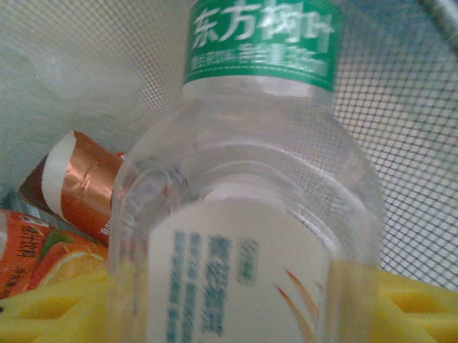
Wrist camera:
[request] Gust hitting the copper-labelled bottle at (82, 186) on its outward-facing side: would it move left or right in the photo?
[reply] right
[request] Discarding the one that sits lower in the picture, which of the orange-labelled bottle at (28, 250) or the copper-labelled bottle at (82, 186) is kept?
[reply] the copper-labelled bottle
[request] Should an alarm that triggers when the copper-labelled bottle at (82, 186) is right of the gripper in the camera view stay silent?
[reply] yes
